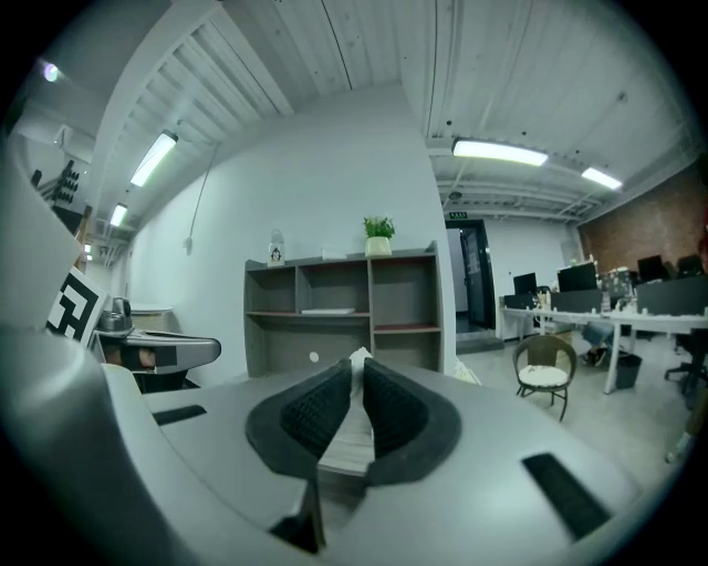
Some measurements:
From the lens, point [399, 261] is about 0.65 m away.
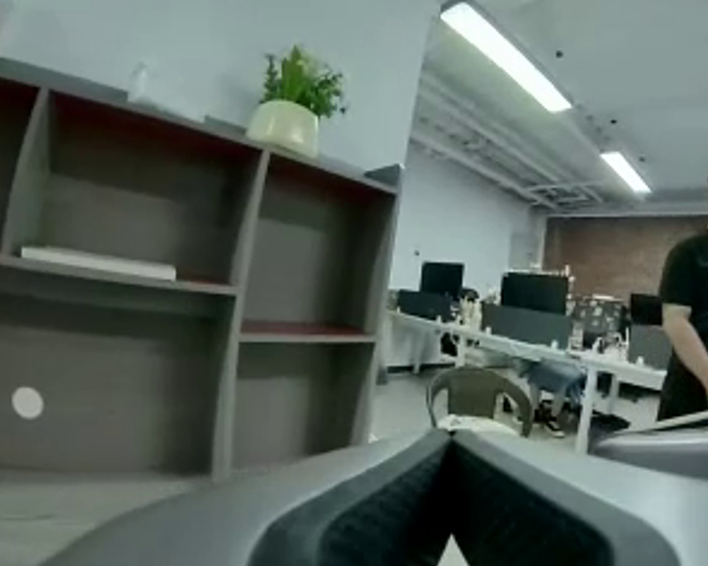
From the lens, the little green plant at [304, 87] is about 0.54 m away.
